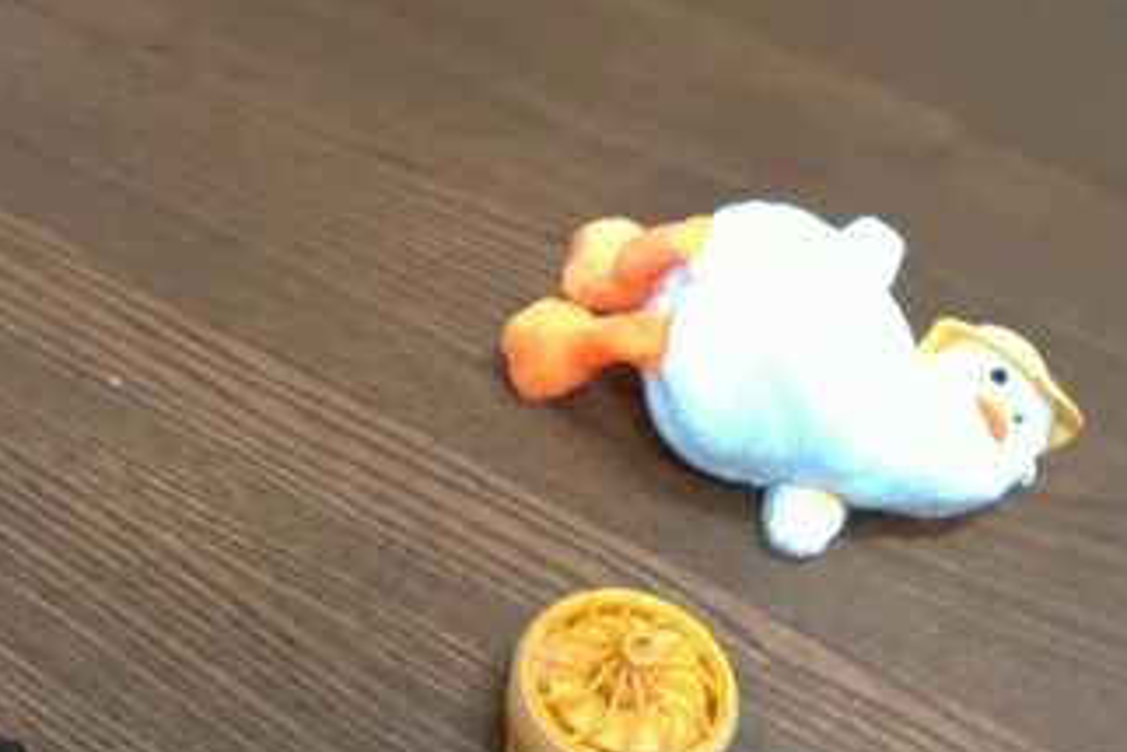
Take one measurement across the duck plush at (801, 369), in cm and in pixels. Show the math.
Real size ≈ 15.2 cm
Endpoints: (579, 234), (1007, 494)
Size in the image = √((1007 − 579)² + (494 − 234)²) = 501 px
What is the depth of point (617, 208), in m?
0.44
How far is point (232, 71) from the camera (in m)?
0.45
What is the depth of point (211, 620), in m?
0.27
